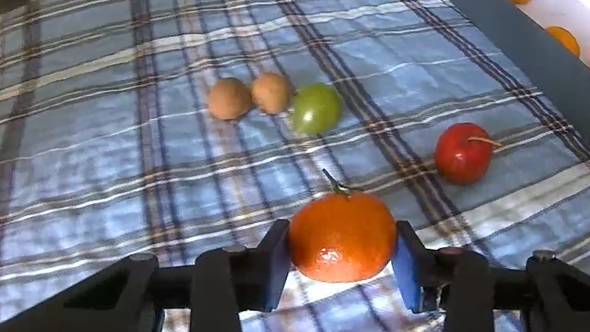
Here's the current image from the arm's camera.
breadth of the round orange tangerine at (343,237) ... 3 cm
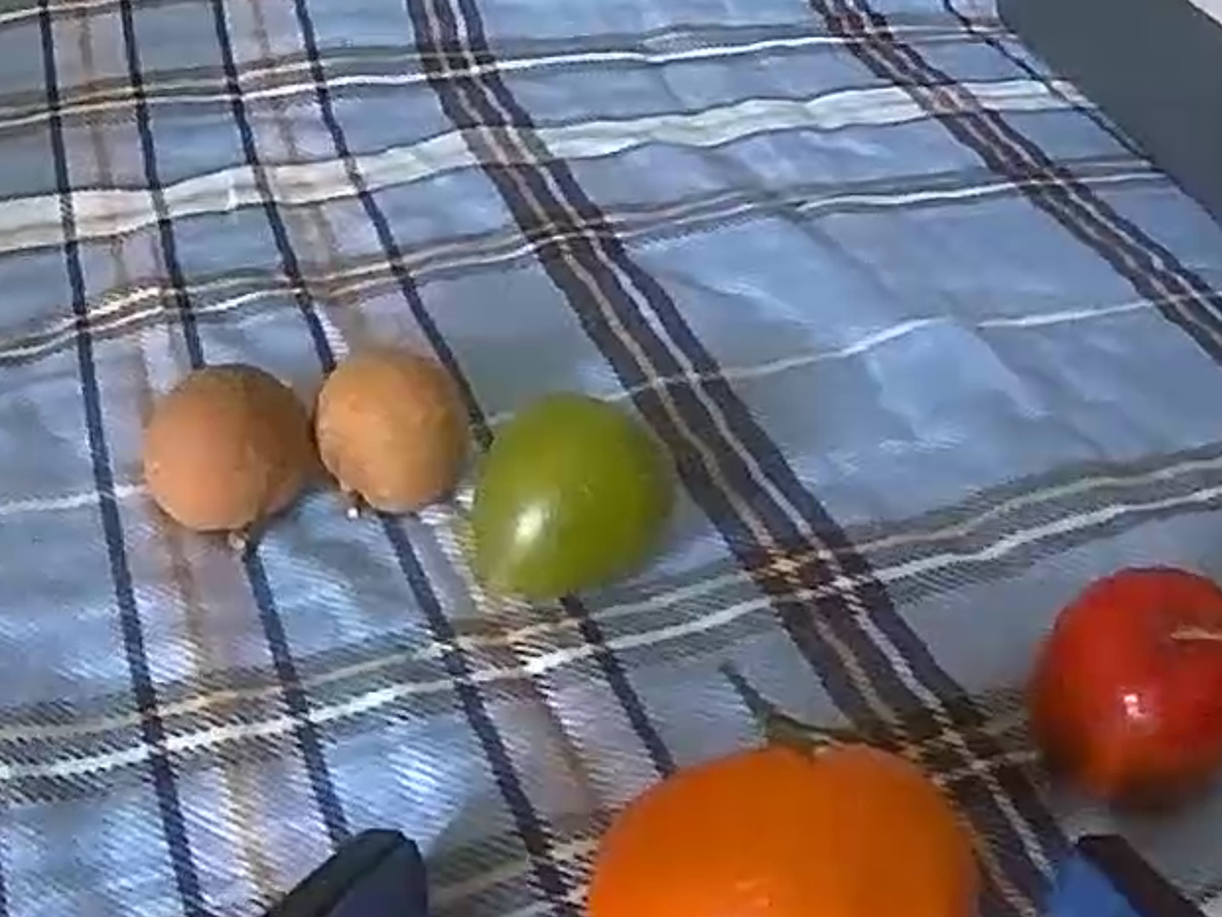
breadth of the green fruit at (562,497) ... 3 cm
